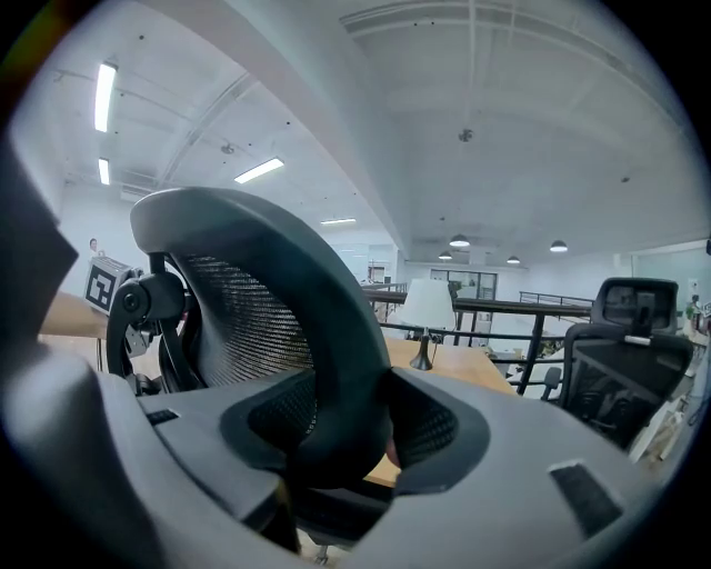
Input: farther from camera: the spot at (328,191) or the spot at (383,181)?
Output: the spot at (328,191)
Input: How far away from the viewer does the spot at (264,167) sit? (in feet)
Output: about 6.8 feet
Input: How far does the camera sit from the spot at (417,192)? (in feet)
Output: about 12.0 feet
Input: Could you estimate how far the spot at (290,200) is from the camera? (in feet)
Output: about 15.2 feet
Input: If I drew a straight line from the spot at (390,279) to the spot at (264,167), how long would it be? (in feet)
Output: about 13.9 feet
